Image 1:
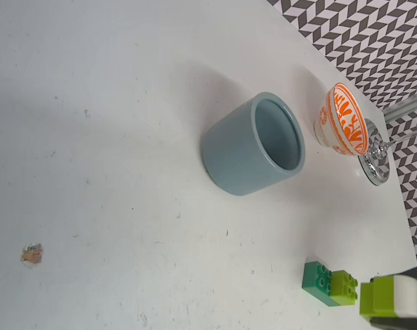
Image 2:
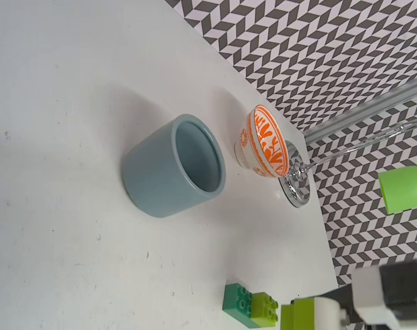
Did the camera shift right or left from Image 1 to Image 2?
right

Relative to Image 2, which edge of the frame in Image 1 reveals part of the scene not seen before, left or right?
left

